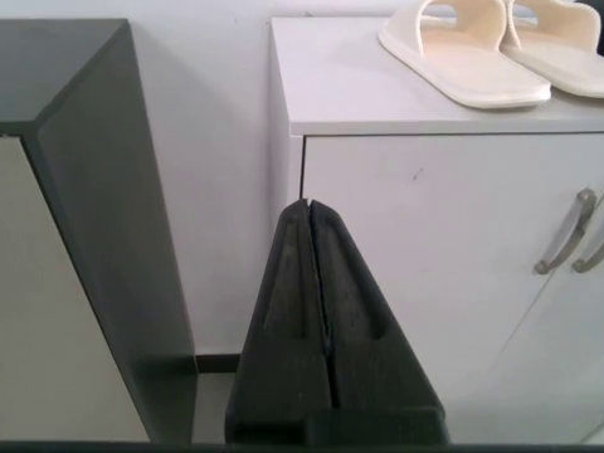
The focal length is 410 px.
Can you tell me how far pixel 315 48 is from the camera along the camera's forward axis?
26.7cm

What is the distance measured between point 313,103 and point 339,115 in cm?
1.7

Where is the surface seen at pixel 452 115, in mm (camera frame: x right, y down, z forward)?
(69, -51, 195)

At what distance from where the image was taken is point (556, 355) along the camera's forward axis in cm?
36.7

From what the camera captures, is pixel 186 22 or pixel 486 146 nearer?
pixel 486 146

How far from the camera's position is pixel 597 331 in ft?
1.126

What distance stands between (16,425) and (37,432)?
0.022 meters

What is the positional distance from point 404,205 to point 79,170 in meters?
0.190

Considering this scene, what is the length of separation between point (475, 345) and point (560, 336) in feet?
0.224

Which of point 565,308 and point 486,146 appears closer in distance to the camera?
point 486,146

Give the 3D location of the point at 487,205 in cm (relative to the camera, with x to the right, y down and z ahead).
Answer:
(10.1, -1.1, 23.0)

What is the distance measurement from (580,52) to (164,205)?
0.401 metres

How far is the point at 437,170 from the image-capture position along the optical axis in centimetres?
21.0

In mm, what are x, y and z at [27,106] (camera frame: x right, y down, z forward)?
(-139, -61, 198)

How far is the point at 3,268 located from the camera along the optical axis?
24.2 centimetres

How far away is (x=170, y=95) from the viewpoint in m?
0.387

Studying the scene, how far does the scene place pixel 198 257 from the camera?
21.43 inches

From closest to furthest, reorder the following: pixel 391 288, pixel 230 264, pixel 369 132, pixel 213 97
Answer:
pixel 369 132
pixel 391 288
pixel 213 97
pixel 230 264

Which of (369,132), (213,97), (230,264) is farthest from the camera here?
(230,264)

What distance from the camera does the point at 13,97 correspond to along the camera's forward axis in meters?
0.206

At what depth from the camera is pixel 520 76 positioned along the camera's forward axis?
20.5cm

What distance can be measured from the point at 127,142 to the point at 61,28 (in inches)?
3.79
